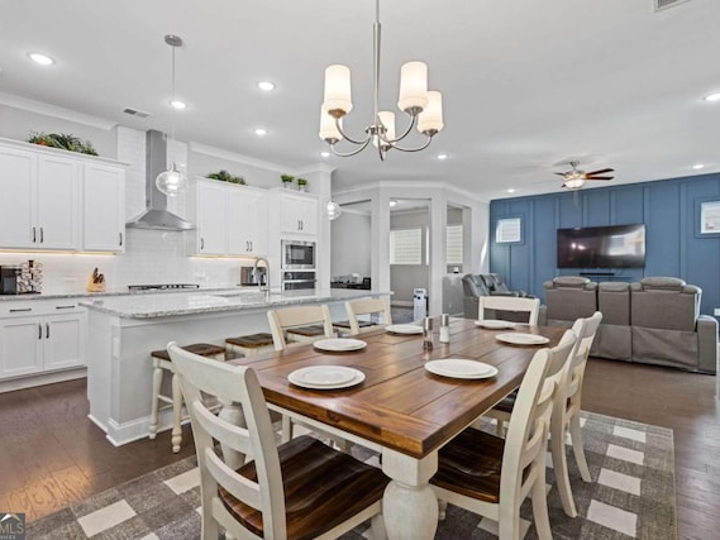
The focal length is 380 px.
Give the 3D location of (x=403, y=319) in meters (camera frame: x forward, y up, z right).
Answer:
(8.48, -1.09, 0.94)

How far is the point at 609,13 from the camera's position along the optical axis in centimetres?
253

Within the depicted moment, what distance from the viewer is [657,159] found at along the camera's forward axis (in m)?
6.08

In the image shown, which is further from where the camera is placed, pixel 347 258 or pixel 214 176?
pixel 347 258

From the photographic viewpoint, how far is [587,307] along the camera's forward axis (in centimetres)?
502

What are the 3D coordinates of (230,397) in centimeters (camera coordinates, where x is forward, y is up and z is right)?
(94, -32, -32)

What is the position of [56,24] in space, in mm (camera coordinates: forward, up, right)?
(2580, 1699, -2104)

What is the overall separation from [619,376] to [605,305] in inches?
39.7

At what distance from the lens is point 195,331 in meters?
2.84

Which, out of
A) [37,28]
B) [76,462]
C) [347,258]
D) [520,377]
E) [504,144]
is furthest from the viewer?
[347,258]

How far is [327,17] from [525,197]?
25.3 feet

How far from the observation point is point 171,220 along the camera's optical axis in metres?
4.60

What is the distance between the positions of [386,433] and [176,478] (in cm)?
169

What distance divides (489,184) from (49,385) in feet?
24.6

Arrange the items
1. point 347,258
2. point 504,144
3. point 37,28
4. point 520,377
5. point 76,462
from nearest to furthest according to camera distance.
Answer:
1. point 520,377
2. point 76,462
3. point 37,28
4. point 504,144
5. point 347,258

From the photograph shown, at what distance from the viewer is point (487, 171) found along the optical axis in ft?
22.0

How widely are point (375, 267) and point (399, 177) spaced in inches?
68.5

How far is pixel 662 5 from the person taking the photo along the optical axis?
2423mm

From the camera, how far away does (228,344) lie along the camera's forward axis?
282cm

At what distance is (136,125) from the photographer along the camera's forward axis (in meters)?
4.45

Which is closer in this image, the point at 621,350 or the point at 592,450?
the point at 592,450

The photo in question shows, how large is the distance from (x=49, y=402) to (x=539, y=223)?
9.09m

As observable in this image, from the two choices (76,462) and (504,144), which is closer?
(76,462)
